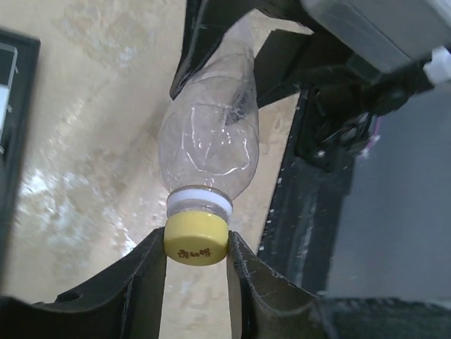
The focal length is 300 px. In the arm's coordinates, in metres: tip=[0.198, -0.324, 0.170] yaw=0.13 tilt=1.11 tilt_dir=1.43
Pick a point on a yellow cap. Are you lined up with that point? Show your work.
Yellow cap: pixel (196, 234)
Spot straight below the gripper: (195, 234)
Error right in the picture ≈ -0.011 m
Error up in the picture ≈ -0.001 m
Picture right, in the arm's axes = (cos(yaw), sin(yaw)) = (cos(0.13), sin(0.13)) = (0.992, 0.130)
Picture up, in the arm's axes = (-sin(yaw), cos(yaw)) = (-0.130, 0.992)
Move = error right * picture right + error up * picture up = -0.011 * (0.992, 0.130) + (-0.001) * (-0.130, 0.992) = (-0.011, -0.002) m
Target = tip + move = (0.198, -0.324) + (-0.011, -0.002) = (0.187, -0.326) m
Length of the move = sqrt((-0.011)^2 + (-0.002)^2) = 0.011 m
Lined up (within 0.02 m)? 0.011 < 0.02, so yes
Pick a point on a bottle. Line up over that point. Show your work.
Bottle: pixel (208, 139)
Spot straight below the gripper: (195, 234)
Error right in the picture ≈ -0.001 m
Error up in the picture ≈ 0.046 m
Picture right, in the arm's axes = (cos(yaw), sin(yaw)) = (cos(0.13), sin(0.13)) = (0.992, 0.130)
Picture up, in the arm's axes = (-sin(yaw), cos(yaw)) = (-0.130, 0.992)
Move = error right * picture right + error up * picture up = -0.001 * (0.992, 0.130) + 0.046 * (-0.130, 0.992) = (-0.007, 0.046) m
Target = tip + move = (0.198, -0.324) + (-0.007, 0.046) = (0.191, -0.278) m
Length of the move = sqrt((-0.007)^2 + 0.046^2) = 0.047 m
Lined up to begin with (within 0.02 m)? 0.047 >= 0.02, so no
